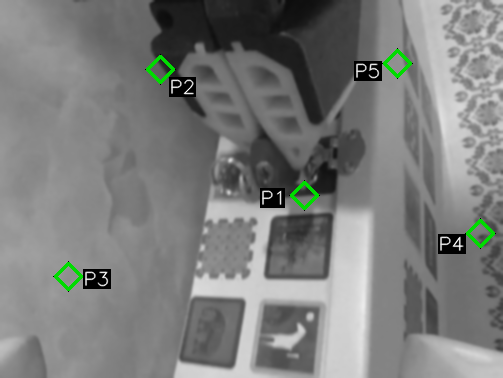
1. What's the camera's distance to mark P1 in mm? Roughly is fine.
198
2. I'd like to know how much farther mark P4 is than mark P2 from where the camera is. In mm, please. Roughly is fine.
299
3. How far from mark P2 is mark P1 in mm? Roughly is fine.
124
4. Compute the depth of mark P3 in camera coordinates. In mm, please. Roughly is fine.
201
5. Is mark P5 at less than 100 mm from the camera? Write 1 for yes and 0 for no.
0
